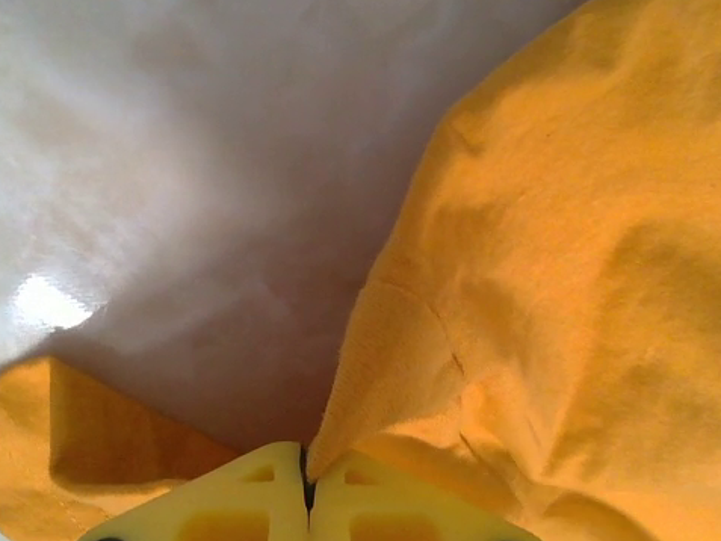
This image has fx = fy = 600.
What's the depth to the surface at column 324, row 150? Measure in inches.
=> Roughly 5 inches from the viewpoint.
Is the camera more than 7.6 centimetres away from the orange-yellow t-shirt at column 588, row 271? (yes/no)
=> Yes.
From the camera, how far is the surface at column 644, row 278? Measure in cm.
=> About 15 centimetres from the camera.
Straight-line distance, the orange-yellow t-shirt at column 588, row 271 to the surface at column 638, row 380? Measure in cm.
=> Somewhere around 3 centimetres.
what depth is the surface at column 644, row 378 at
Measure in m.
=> Close to 0.15 metres.
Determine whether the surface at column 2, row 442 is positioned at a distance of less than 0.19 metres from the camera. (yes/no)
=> Yes.
